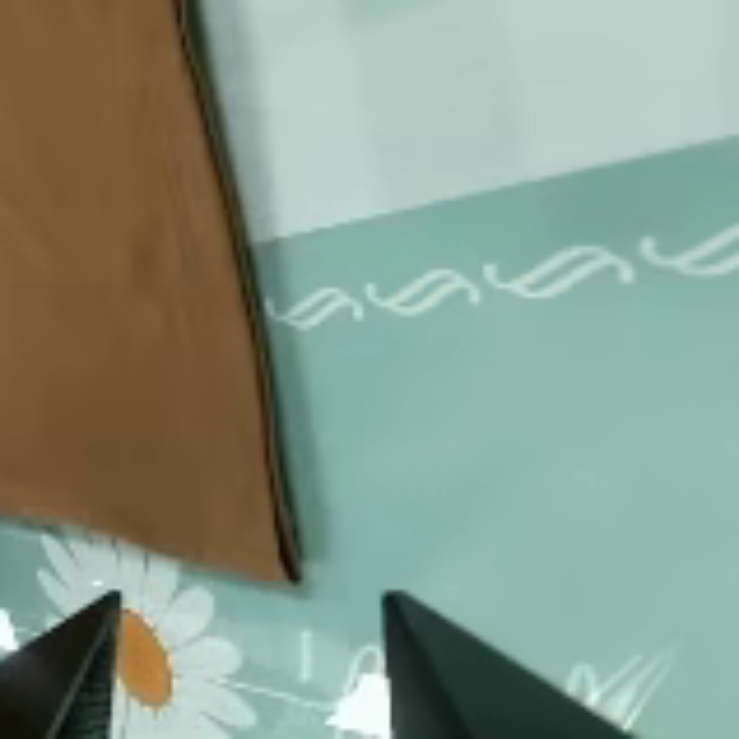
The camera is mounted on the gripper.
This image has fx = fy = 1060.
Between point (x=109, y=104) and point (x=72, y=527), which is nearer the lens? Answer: point (x=109, y=104)
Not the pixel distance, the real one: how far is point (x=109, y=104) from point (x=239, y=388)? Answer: 3.4 inches
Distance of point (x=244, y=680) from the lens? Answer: 13.6 inches
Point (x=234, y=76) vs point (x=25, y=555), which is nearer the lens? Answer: point (x=234, y=76)
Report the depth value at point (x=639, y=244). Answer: 8.4 inches
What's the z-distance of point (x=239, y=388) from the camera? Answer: 11.7 inches
